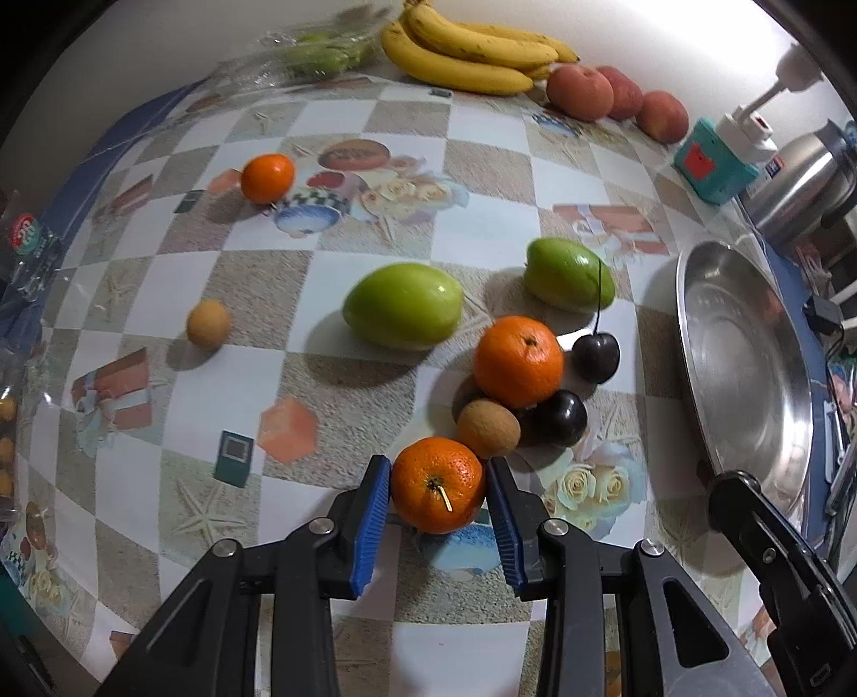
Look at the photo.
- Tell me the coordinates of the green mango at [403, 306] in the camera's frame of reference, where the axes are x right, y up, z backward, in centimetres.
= (-1.2, 2.8, -12.7)
